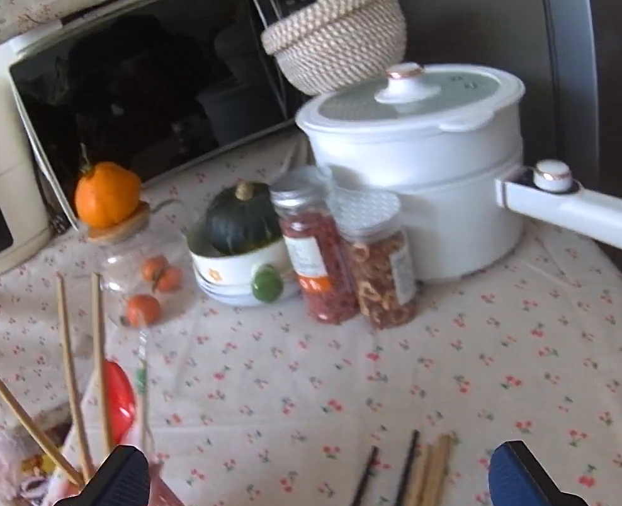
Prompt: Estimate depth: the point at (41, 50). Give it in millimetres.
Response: 492 millimetres

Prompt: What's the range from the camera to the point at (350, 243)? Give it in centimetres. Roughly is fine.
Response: 41 centimetres

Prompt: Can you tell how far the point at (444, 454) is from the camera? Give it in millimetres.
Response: 311 millimetres

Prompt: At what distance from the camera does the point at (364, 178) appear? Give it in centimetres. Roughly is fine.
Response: 43 centimetres

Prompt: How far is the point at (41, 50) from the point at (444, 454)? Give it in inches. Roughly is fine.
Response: 25 inches

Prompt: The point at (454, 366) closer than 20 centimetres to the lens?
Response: no

